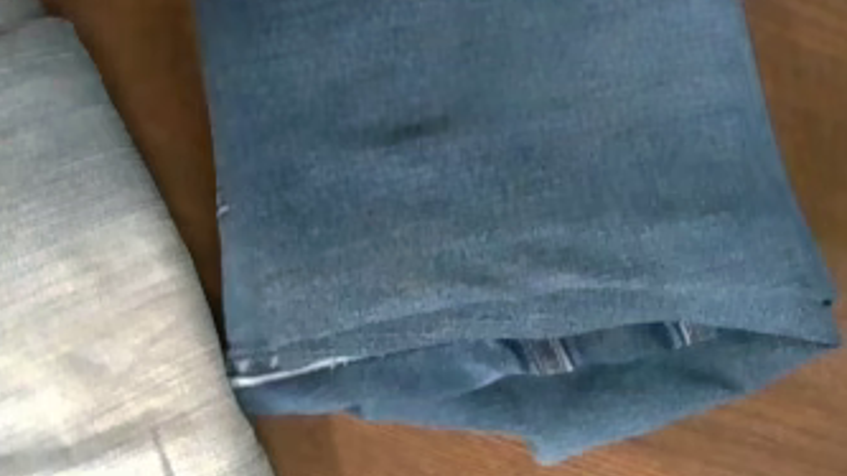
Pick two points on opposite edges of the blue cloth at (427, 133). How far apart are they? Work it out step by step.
True size ≈ 18.2 cm
Edge pixels: (217, 156), (760, 98)
Size in the image = √((760 - 217)² + (156 - 98)²) = 546 px
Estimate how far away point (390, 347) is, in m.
0.25
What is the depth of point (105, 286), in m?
0.28
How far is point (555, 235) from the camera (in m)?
0.25
